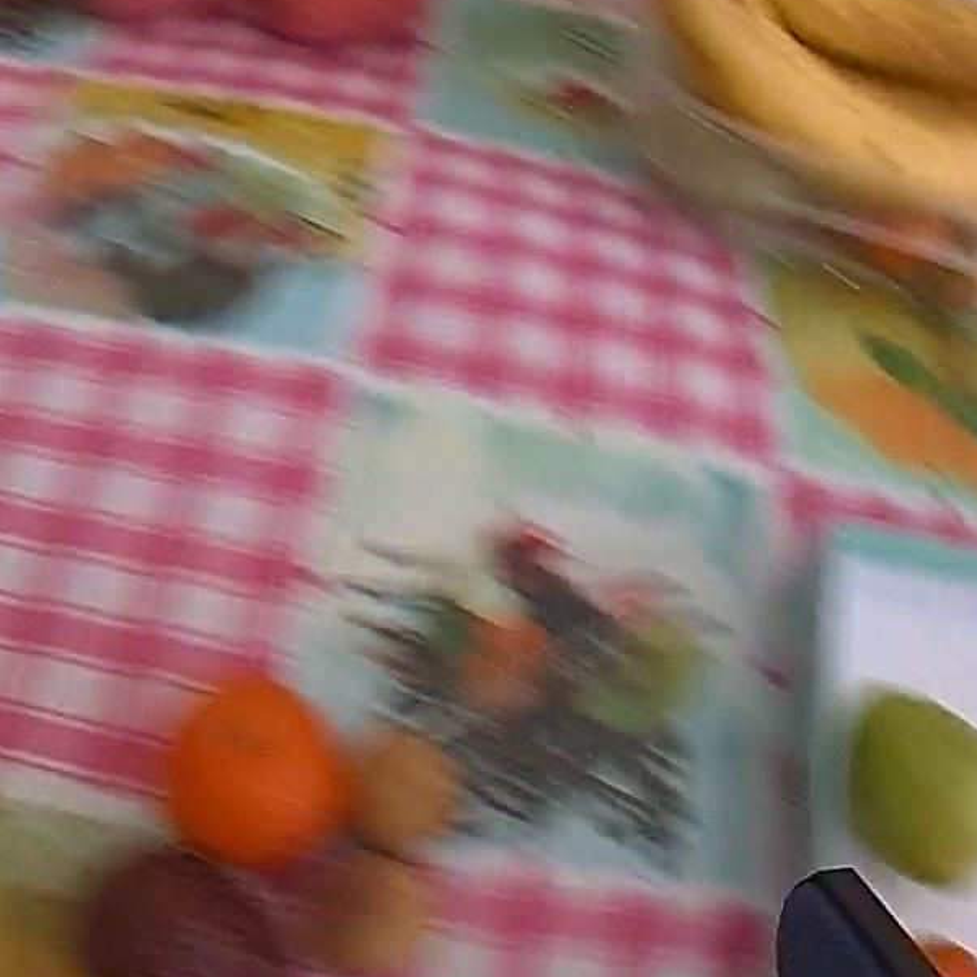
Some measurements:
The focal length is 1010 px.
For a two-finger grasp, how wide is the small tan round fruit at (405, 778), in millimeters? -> About 22 millimeters across.
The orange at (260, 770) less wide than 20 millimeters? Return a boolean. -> False
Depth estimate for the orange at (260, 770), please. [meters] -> Looks like 0.186 meters.
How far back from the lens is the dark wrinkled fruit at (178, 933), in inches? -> About 6.8 inches.
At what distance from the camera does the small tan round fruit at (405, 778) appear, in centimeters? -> The small tan round fruit at (405, 778) sits about 19.7 centimeters away.
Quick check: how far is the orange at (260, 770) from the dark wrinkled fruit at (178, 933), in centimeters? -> It's about 3.5 centimeters.
